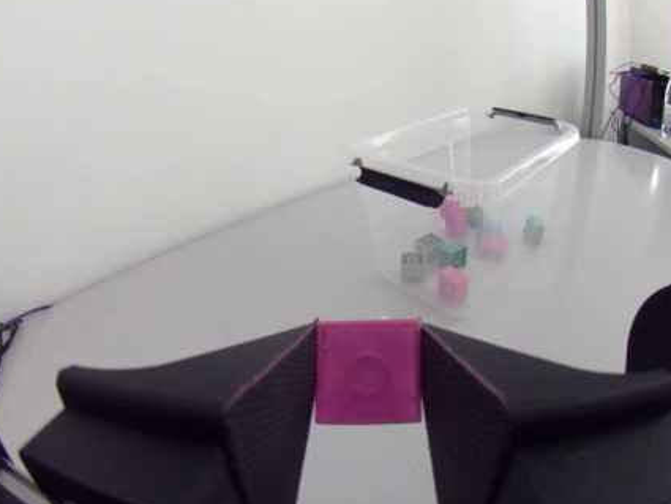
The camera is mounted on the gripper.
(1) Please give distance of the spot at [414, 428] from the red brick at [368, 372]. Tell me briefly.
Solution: approx 22.8 centimeters
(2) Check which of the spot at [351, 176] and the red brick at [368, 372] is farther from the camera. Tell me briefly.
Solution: the spot at [351, 176]
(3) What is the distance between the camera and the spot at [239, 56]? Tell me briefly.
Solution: It's 53.9 centimeters away.
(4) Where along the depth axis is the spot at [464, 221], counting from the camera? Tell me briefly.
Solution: Roughly 30.8 centimeters from the viewpoint.
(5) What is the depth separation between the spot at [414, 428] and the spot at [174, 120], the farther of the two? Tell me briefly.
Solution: About 25.0 centimeters.
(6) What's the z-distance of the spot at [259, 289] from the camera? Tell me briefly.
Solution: Estimated at 48.3 centimeters.
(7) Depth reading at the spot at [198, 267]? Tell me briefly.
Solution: It's 55.5 centimeters away.
